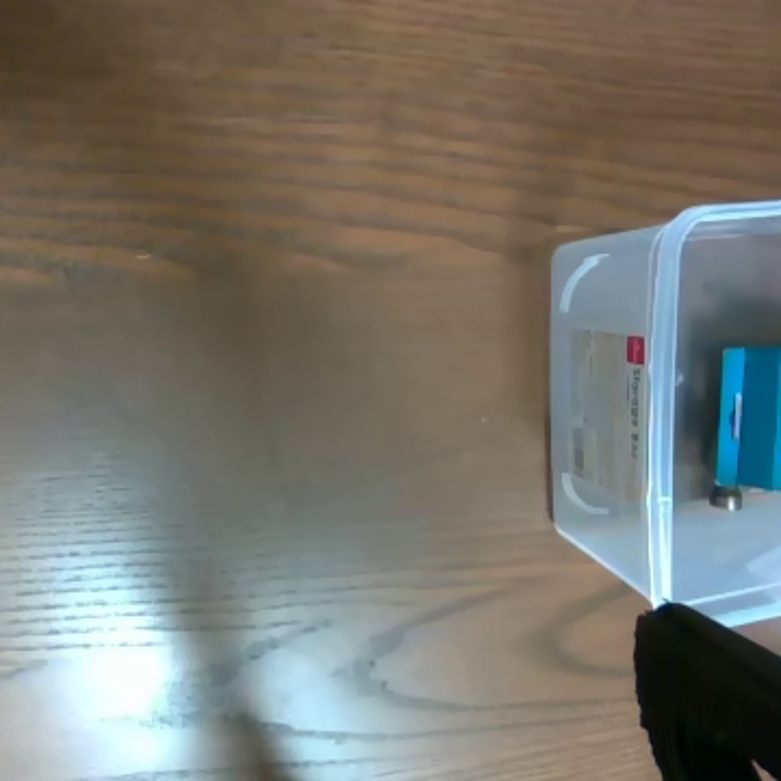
How much does the wrist need to advance for the fingertips to be even with the white sticker near (x=599, y=402)? Reply in plain English.
Along where the gripper points, the separation between its tips and the white sticker near (x=599, y=402) is 23.3 centimetres.
Which side of the fingers is the white sticker near (x=599, y=402) on, and how far over? Reply in plain English.
Lining my fingers up with the white sticker near (x=599, y=402) takes a sideways move of 14.7 centimetres right.
